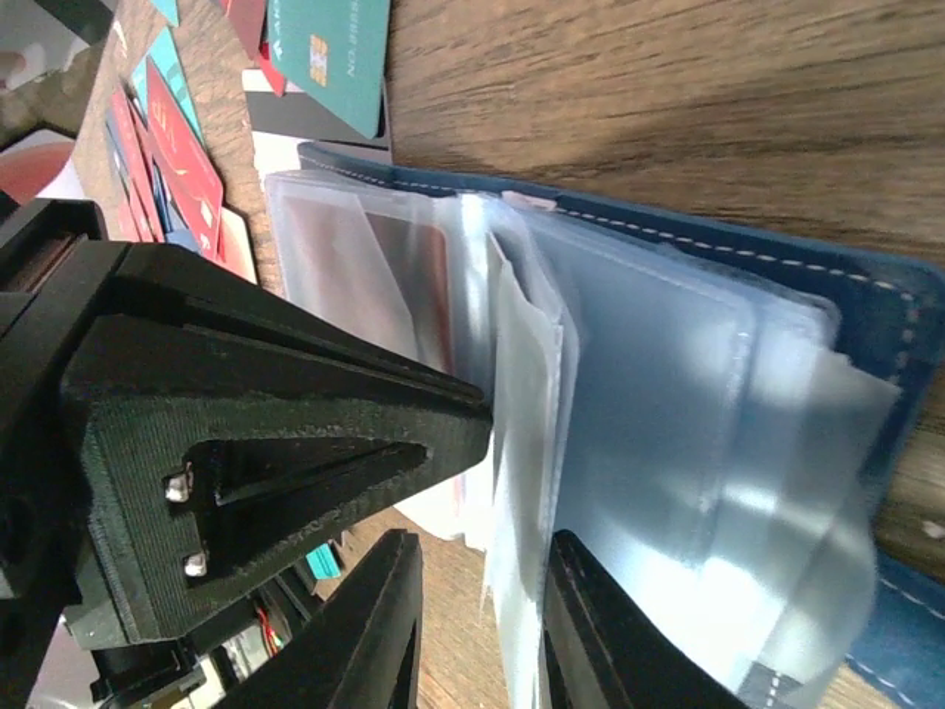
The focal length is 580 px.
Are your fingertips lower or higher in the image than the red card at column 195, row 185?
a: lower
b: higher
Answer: a
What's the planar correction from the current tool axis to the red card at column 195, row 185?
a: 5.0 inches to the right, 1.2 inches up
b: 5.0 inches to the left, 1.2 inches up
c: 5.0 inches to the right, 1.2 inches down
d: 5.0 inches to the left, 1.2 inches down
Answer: b
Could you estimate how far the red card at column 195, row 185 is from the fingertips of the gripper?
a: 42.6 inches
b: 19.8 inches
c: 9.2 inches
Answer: c
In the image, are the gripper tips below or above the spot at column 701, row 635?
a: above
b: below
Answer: a
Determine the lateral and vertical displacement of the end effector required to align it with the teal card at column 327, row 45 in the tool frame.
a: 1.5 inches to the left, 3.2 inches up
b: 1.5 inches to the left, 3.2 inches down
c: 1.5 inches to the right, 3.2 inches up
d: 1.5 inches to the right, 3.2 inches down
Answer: a
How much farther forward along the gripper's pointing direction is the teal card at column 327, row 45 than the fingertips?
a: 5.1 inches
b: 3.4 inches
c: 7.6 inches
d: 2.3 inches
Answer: b
